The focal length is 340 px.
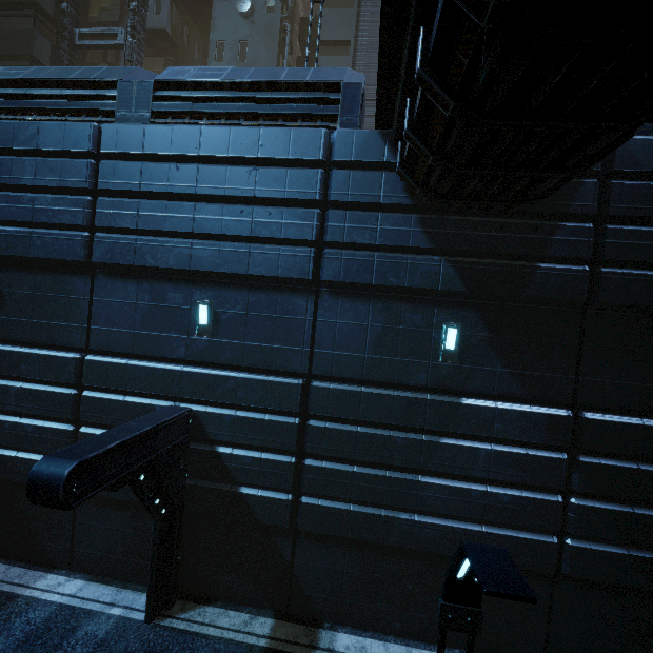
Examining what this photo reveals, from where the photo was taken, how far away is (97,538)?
8.85m

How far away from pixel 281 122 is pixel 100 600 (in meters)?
12.7

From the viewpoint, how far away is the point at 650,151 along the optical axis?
23.6ft

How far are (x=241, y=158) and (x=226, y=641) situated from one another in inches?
441

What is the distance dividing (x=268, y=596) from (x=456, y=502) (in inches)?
207

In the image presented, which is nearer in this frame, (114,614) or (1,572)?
(114,614)

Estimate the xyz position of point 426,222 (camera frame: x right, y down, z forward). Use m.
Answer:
(2.26, -2.35, 7.71)

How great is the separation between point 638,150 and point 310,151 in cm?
703

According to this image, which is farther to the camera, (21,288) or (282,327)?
(21,288)

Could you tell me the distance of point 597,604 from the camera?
750 centimetres

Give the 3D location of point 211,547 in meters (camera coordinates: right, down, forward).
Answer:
(-2.95, 5.63, 8.50)

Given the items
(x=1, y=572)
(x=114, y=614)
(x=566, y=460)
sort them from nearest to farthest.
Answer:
(x=566, y=460) < (x=114, y=614) < (x=1, y=572)

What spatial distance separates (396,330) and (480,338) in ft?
6.27

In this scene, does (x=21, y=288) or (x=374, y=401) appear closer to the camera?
(x=374, y=401)

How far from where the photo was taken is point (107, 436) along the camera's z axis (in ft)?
19.7

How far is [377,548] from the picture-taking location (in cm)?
804

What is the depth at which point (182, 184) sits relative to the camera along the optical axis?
8355 mm

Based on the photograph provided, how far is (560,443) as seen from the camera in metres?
7.39

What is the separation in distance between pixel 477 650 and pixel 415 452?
4.87m

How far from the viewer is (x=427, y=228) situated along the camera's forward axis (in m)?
7.71

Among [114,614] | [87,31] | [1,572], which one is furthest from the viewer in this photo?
[87,31]

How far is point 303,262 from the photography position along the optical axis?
802cm

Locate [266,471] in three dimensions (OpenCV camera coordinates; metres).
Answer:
(-1.45, 3.52, 8.12)
